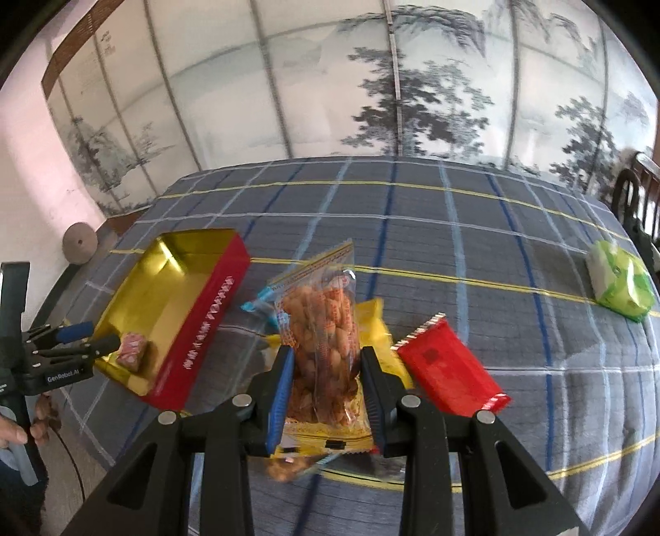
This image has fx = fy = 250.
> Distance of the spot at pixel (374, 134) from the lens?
85.3 centimetres
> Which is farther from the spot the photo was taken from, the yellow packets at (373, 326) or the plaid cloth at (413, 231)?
the plaid cloth
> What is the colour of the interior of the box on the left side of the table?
The interior of the box is gold.
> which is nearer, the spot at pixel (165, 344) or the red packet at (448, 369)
the red packet at (448, 369)
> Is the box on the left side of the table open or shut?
The box is open.
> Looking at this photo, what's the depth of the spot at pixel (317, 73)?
70.5 centimetres
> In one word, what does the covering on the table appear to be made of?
Fabric
